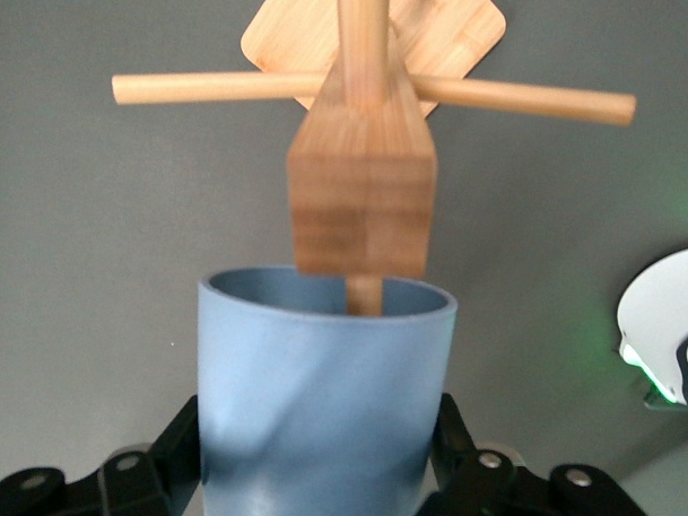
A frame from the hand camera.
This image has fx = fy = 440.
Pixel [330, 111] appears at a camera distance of 9.1 cm.
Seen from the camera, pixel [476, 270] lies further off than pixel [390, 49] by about 33.0 cm.
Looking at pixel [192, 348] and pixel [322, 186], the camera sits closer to pixel [322, 186].
